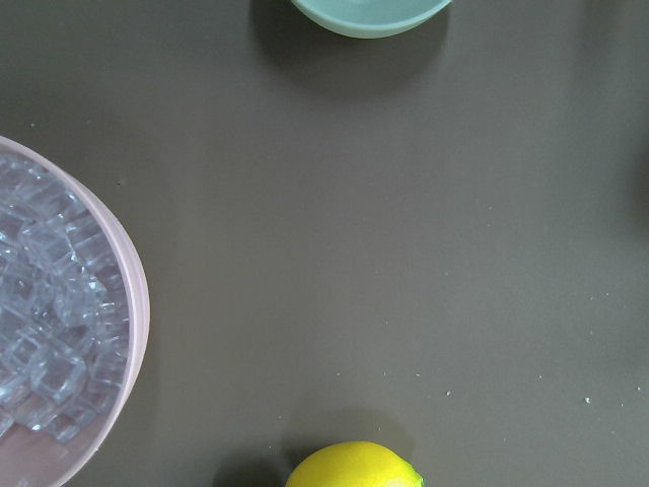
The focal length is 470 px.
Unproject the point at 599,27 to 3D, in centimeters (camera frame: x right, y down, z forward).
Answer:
(19.2, -15.0, 32.6)

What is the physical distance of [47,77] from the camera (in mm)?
327

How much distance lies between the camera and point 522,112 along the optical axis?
1.074 feet

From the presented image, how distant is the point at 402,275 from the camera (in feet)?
1.083

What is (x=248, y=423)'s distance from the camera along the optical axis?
1.092ft

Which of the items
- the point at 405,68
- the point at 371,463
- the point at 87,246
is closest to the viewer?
the point at 87,246

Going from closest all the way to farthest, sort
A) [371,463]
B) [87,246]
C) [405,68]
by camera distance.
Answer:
[87,246] → [371,463] → [405,68]

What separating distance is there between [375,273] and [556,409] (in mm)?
161

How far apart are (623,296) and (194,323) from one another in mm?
304

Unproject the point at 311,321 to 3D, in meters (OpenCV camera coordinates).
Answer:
(-0.010, 0.056, 0.331)

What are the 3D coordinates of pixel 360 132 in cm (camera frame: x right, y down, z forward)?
(2.4, -7.7, 32.8)

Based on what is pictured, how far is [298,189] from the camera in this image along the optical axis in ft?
1.079

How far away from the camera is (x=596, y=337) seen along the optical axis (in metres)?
0.331

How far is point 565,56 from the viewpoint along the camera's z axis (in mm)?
327

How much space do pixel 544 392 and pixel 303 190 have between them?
0.728 feet

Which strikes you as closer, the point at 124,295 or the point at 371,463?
the point at 124,295

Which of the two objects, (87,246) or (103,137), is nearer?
(87,246)

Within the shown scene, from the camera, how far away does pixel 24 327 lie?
0.282 metres

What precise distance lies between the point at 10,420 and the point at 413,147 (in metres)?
0.315

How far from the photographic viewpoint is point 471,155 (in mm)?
328

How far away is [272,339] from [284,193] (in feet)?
0.339

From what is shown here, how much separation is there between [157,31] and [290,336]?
23.2 cm

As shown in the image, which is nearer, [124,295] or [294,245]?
[124,295]
